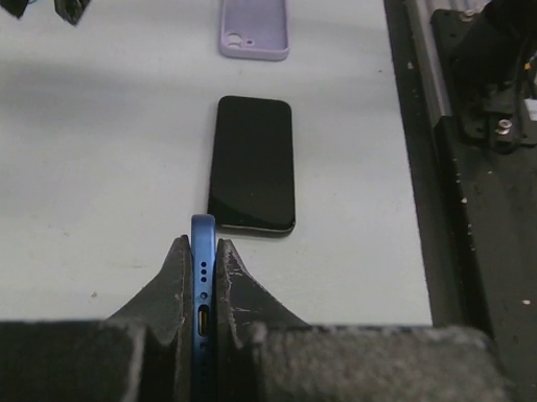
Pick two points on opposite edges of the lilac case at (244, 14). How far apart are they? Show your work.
Real size ≈ 7.6 cm
Opposite edges: (220, 13), (286, 17)
Size in the image = √((286 − 220)² + (17 − 13)²) = 66 px
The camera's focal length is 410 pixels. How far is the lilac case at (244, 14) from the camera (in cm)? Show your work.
Distance from the camera = focal length × real size ÷ size in the image = 410 × 7.6 ÷ 66 = 47.2 cm
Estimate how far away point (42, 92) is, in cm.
40.3
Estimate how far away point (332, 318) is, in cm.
29.3
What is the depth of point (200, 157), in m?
0.366
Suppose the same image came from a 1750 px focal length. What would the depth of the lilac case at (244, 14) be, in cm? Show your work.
Distance from the camera = focal length × real size ÷ size in the image = 1750 × 7.6 ÷ 66 = 201.5 cm
